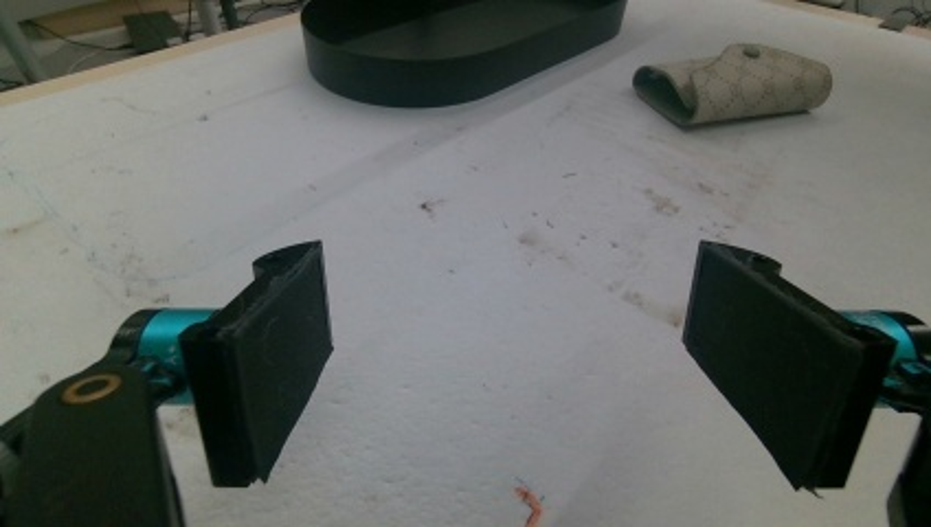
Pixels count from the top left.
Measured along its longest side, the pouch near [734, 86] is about 12 centimetres.
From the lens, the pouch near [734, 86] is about 30 centimetres away.
